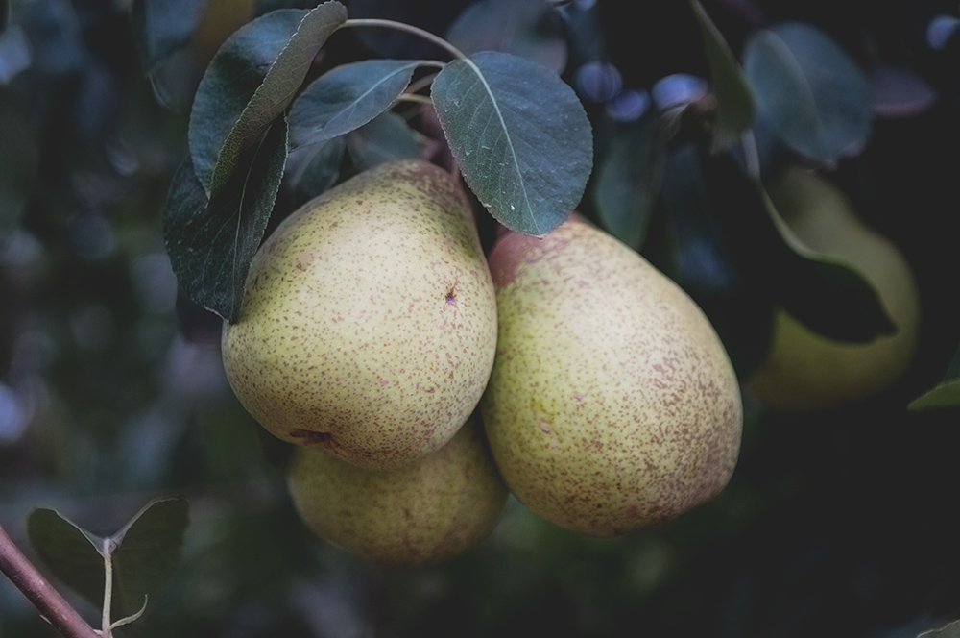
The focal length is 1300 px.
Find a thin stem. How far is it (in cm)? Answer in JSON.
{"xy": [409, 31], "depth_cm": 39.2}
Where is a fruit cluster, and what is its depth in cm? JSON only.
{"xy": [472, 373], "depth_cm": 33.8}
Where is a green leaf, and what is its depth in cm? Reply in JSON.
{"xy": [223, 225], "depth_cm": 33.6}
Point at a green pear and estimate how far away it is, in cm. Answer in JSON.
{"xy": [604, 384], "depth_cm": 34.7}
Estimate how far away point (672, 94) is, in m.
0.492
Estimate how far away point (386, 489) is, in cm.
36.4
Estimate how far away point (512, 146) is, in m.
0.344
